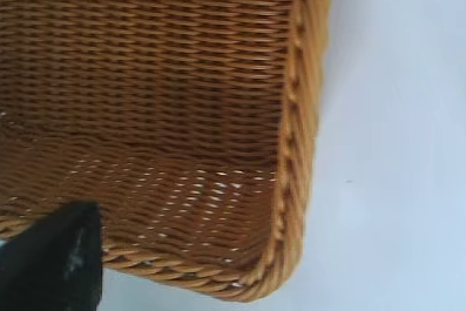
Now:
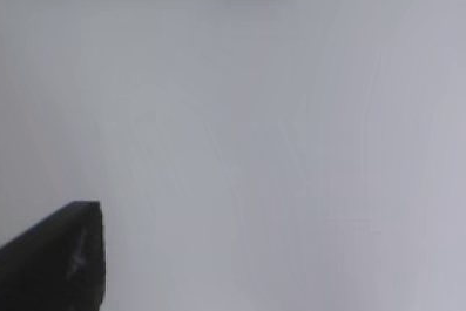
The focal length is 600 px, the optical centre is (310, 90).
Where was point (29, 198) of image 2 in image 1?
out of view
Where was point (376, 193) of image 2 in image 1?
out of view
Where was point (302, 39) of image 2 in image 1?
out of view
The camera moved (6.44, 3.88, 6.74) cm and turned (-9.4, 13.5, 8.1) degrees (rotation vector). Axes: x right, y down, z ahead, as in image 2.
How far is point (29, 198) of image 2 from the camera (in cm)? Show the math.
Same point in image 1: out of view, so can't triangulate
Depth by eye ≈ 29.9 cm
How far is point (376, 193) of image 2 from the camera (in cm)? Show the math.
Same point in image 1: out of view, so can't triangulate
Depth by eye ≈ 30.7 cm
